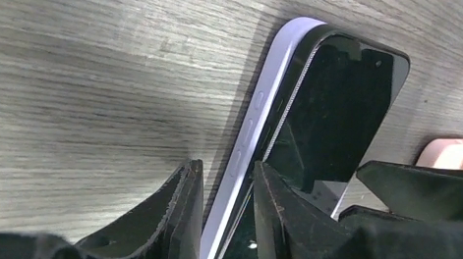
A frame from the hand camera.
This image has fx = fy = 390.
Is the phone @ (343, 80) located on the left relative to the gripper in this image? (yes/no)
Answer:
no
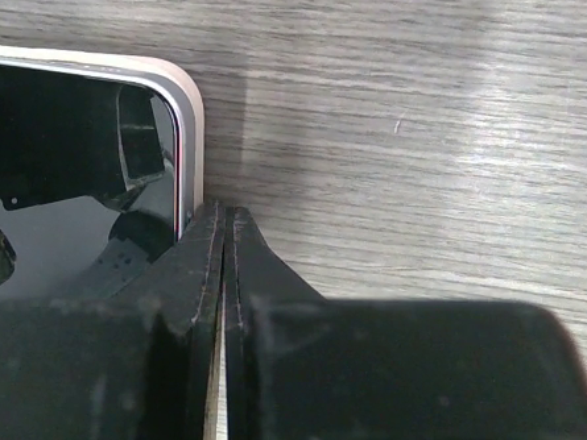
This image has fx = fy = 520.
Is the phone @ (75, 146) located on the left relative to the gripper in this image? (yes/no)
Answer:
yes
